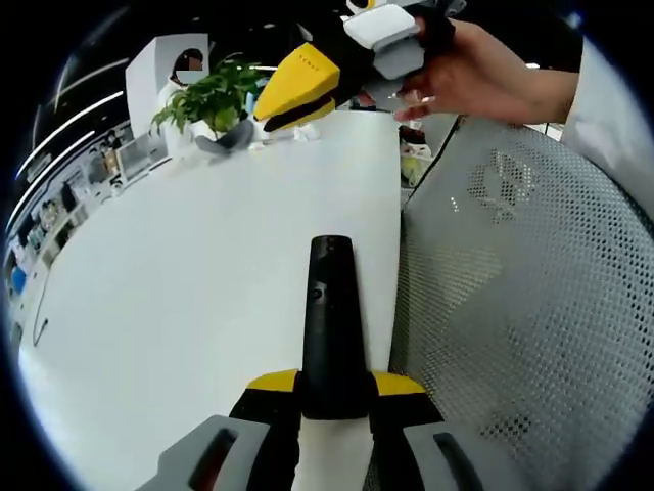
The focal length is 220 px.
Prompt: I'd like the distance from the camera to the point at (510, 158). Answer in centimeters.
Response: 10.5 cm.

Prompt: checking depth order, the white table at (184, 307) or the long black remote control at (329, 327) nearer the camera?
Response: The long black remote control.

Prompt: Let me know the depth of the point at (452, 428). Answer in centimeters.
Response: 5.0 cm.

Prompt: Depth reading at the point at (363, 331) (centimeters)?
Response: 14.3 cm.

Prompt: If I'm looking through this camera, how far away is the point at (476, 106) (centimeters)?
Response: 10.8 cm.

